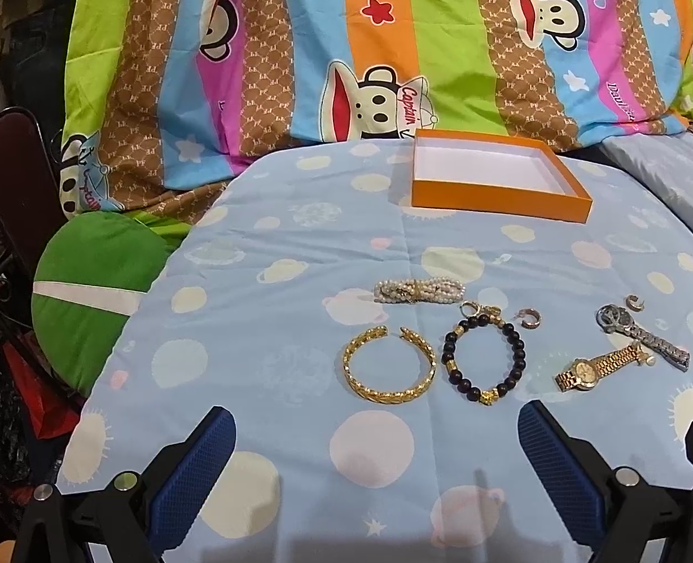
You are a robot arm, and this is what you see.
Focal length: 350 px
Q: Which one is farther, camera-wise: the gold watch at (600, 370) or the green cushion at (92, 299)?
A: the green cushion
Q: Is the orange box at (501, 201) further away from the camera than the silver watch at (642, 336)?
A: yes
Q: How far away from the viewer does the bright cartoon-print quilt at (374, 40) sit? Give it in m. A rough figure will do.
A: around 0.54m
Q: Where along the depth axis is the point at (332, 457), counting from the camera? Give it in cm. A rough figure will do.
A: around 17cm
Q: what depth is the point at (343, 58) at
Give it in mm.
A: around 534mm
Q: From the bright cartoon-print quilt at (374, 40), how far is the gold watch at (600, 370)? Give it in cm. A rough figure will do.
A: around 64cm
